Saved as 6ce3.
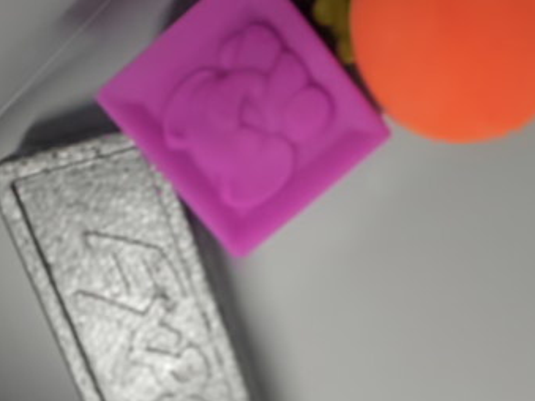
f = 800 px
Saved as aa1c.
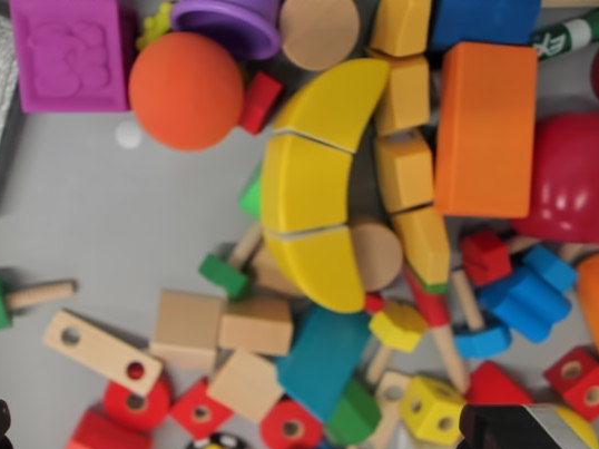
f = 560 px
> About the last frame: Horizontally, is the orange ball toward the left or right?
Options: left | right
left
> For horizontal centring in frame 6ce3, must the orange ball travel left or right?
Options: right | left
left
